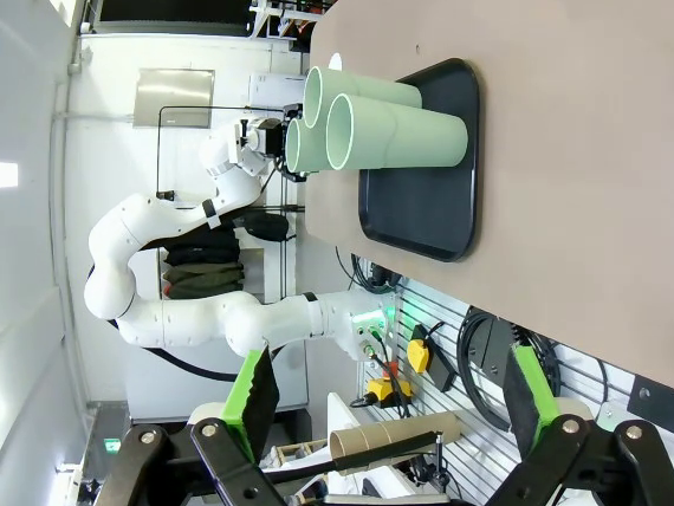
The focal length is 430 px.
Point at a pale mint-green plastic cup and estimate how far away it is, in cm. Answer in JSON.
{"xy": [373, 135], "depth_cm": 44.9}
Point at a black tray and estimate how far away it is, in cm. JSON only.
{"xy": [417, 209], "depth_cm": 63.4}
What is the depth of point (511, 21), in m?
0.429
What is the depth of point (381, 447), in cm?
68.7
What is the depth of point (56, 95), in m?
3.204
